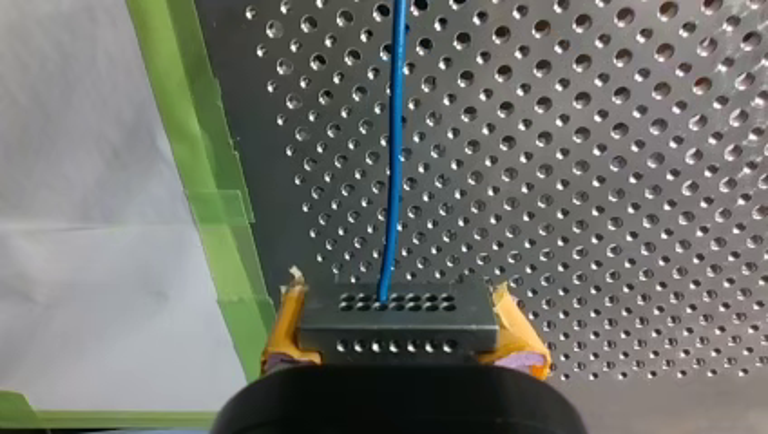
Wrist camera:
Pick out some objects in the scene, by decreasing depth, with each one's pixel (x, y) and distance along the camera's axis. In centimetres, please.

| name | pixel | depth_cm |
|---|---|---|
| white paper sheet | [107, 292] | 43.1 |
| green tape | [187, 94] | 32.6 |

